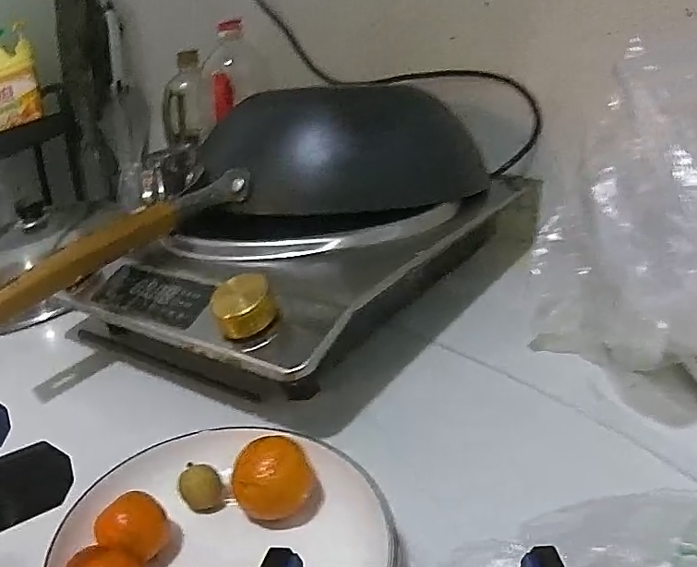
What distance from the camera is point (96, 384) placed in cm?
44.1

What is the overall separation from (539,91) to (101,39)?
82.7 cm

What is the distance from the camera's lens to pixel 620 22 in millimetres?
515

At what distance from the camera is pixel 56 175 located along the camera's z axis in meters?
1.106

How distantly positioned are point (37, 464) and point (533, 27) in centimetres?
62.9

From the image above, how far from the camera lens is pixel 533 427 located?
13.77 inches

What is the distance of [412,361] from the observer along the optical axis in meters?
0.432

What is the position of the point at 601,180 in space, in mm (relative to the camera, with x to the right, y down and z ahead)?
(167, -76, 355)

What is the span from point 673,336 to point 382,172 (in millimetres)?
265

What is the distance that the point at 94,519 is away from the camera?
0.266 meters

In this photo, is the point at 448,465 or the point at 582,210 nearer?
the point at 448,465

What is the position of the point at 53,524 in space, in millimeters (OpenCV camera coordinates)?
(-188, 136, 295)

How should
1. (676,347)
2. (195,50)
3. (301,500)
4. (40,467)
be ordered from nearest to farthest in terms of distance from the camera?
(40,467) → (301,500) → (676,347) → (195,50)

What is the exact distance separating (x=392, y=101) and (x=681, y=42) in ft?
1.014

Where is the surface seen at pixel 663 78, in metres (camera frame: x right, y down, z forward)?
(0.174, -0.129, 0.280)

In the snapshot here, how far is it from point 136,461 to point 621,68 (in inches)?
14.50

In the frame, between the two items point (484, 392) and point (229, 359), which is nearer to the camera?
point (229, 359)

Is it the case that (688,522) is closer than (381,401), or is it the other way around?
(688,522)

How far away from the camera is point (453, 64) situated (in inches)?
25.69

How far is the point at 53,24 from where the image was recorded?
95.1 centimetres

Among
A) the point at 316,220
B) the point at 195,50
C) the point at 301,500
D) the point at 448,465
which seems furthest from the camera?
the point at 195,50

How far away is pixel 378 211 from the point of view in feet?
1.539

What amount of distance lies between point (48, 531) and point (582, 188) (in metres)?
0.412
